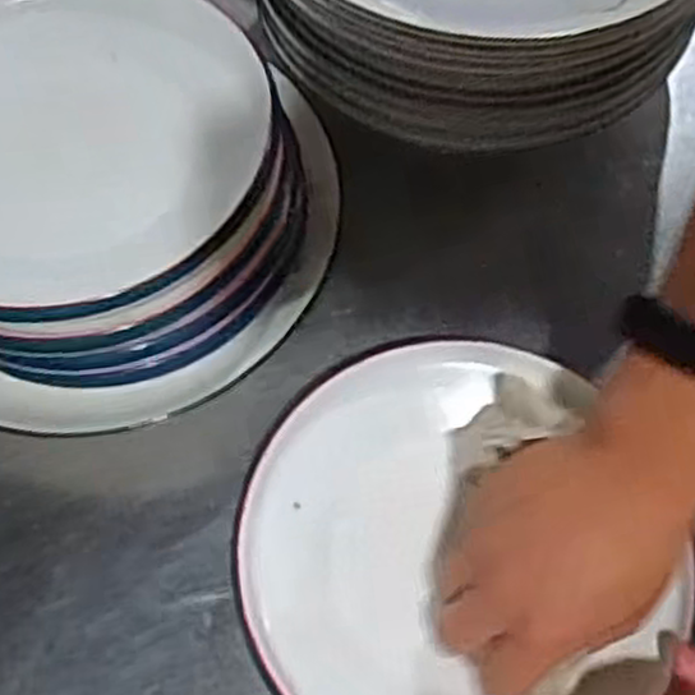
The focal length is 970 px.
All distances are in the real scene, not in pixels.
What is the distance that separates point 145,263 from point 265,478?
0.13 m

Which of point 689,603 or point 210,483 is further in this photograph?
point 210,483

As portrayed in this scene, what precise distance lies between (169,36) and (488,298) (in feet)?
0.86

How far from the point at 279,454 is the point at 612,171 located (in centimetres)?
30.8

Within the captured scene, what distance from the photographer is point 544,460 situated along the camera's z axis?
462 mm

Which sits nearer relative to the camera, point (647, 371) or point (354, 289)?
point (647, 371)

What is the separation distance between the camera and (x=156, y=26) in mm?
589

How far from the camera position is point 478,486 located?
1.624 feet

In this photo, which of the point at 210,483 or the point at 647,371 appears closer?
the point at 647,371

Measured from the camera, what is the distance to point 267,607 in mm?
505

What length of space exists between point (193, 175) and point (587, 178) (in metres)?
0.28

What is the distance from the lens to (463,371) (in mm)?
551

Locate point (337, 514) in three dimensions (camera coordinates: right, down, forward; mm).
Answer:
(-5, 91, 531)

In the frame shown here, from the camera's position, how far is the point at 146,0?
0.59 meters

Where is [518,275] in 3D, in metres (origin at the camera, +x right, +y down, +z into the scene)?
(0.114, -0.049, 0.646)

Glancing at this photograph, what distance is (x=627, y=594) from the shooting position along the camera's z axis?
1.406 feet

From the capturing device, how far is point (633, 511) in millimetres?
428

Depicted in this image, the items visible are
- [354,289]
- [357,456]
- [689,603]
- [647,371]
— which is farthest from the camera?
[354,289]

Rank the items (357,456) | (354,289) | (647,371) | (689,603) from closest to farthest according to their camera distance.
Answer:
(647,371) < (689,603) < (357,456) < (354,289)

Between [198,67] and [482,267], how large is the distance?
22.4 cm

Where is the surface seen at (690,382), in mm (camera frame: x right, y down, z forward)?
(145, 15, 411)

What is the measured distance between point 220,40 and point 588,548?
361 millimetres

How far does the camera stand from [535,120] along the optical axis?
59.2 cm
